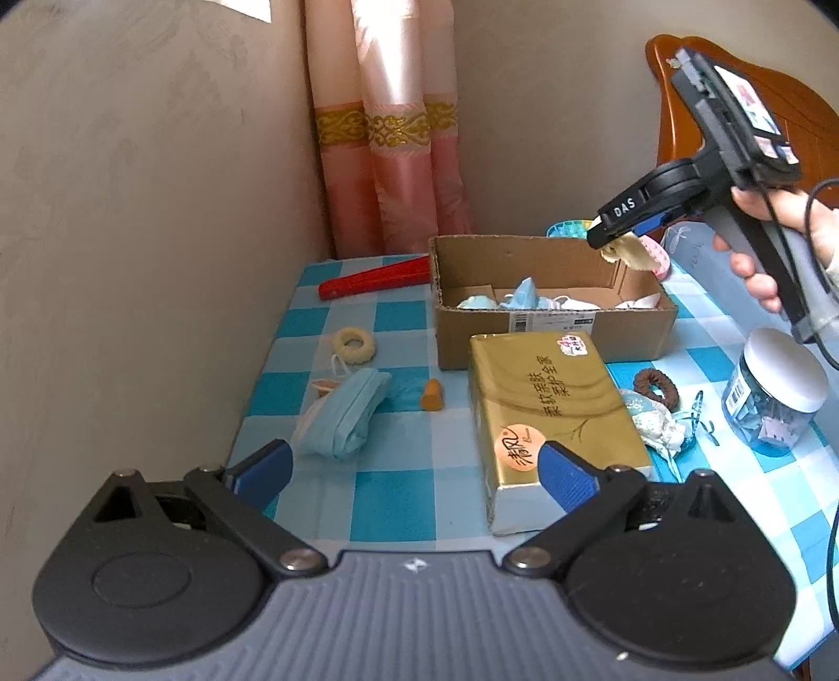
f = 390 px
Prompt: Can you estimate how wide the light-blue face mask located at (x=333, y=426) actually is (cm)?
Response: That'd be about 4.4 centimeters.

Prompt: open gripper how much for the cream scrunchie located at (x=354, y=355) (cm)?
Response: Just about 4.1 centimeters.

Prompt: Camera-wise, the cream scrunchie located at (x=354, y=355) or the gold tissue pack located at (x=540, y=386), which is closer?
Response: The gold tissue pack is nearer.

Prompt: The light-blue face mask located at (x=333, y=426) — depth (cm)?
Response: Approximately 26.5 centimeters.

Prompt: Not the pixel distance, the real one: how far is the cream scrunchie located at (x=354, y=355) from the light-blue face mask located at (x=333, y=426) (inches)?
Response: ~4.3 inches

